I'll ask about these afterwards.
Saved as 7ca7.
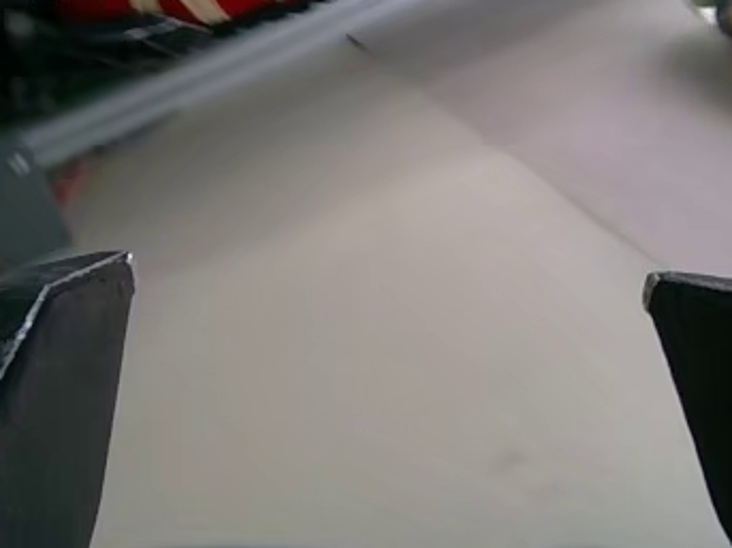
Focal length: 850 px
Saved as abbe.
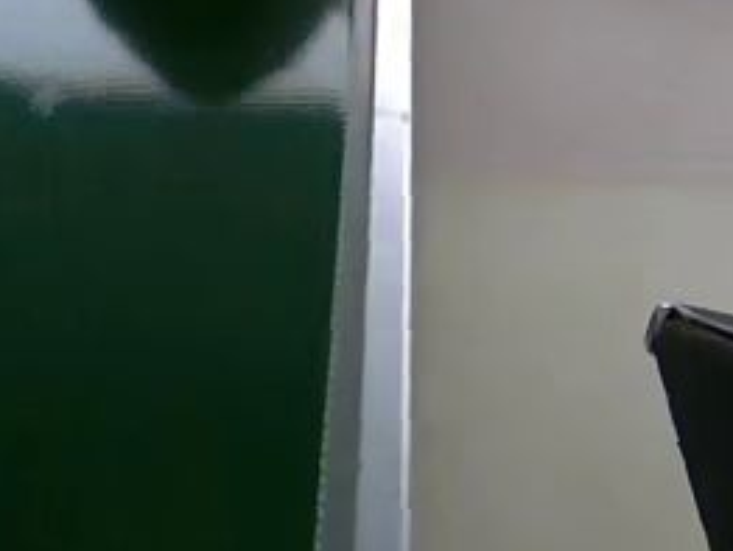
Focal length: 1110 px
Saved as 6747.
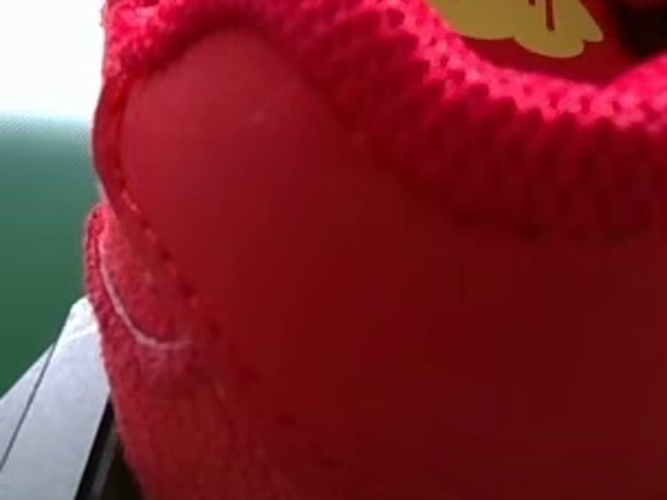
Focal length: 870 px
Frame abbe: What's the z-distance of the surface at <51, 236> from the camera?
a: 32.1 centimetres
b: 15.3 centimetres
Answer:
b
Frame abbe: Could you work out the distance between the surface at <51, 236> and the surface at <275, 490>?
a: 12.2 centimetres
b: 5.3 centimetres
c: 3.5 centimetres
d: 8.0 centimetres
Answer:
b
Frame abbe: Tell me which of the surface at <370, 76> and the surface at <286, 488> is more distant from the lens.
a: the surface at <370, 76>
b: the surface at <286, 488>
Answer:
a
